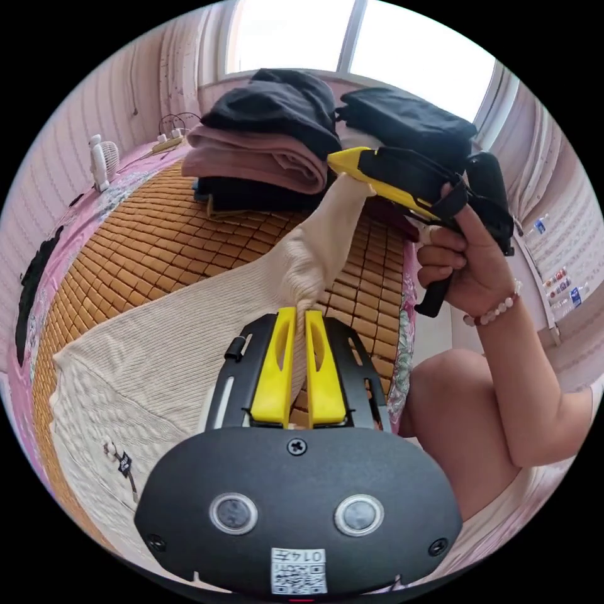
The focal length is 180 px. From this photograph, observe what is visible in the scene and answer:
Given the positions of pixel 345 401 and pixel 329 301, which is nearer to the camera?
pixel 345 401

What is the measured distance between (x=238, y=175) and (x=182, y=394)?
0.375 meters

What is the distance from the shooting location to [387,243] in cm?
38.4

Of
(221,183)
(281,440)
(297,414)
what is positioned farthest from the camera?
(221,183)

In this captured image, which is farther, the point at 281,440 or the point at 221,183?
the point at 221,183

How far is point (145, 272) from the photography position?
0.928 feet

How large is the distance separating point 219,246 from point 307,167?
22.6 centimetres

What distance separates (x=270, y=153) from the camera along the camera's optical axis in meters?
0.230

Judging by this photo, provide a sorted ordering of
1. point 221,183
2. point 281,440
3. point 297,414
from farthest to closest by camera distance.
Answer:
point 221,183 → point 297,414 → point 281,440

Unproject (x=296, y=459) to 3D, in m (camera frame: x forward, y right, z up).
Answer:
(0.042, -0.002, -0.045)

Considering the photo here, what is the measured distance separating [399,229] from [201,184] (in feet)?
1.604

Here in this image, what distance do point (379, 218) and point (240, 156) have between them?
1.120 feet

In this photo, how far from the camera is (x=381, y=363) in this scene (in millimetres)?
265

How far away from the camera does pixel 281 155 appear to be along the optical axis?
0.233 meters

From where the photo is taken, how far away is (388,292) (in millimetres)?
324

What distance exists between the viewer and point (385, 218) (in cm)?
38.0

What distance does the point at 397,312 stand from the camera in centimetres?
30.9

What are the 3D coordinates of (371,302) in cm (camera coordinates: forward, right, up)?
(30.9, 12.3, 1.0)

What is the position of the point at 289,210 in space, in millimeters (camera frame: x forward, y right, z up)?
(377, -33, 227)

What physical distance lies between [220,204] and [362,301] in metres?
0.368

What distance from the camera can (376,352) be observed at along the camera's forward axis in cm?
27.2

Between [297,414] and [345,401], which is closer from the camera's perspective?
[345,401]

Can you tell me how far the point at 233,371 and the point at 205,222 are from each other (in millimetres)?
414
